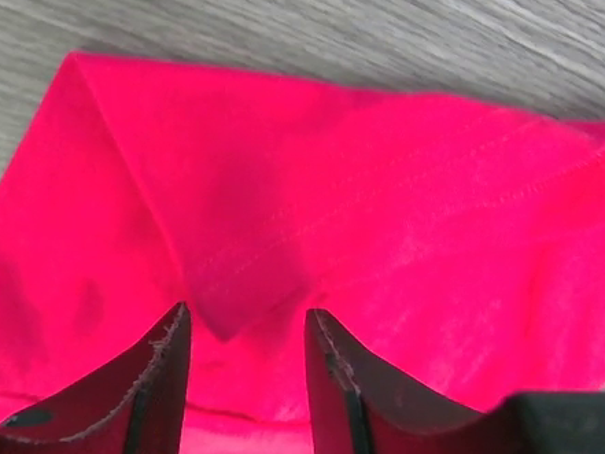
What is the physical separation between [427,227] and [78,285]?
0.100m

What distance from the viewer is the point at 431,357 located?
17.7 centimetres

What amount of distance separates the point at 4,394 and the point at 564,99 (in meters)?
0.183

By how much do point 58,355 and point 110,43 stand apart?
0.287ft

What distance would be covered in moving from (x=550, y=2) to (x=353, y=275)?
3.61 inches

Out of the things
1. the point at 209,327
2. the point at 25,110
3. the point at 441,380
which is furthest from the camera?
the point at 441,380

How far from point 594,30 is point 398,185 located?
7.0 centimetres

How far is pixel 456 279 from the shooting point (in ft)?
0.559

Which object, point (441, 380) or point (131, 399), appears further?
point (441, 380)

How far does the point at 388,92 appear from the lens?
0.148 metres

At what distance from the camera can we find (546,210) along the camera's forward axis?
16.6cm

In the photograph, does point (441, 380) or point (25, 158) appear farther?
point (441, 380)

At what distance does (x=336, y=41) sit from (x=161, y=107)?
49 mm

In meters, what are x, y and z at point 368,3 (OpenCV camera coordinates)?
(0.017, -0.057, 0.143)

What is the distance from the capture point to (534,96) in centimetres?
16.1

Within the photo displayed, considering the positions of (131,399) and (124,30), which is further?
(124,30)

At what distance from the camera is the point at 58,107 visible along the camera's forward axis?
0.132 m

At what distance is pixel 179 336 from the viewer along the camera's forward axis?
12.3 cm

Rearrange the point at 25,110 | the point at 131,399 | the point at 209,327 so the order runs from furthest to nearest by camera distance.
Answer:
1. the point at 209,327
2. the point at 25,110
3. the point at 131,399

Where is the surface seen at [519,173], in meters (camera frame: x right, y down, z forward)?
(0.062, -0.015, 0.159)

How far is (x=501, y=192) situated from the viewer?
0.160m

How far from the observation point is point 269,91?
14.0cm

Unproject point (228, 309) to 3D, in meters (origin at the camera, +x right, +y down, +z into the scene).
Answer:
(-0.021, 0.024, 0.154)
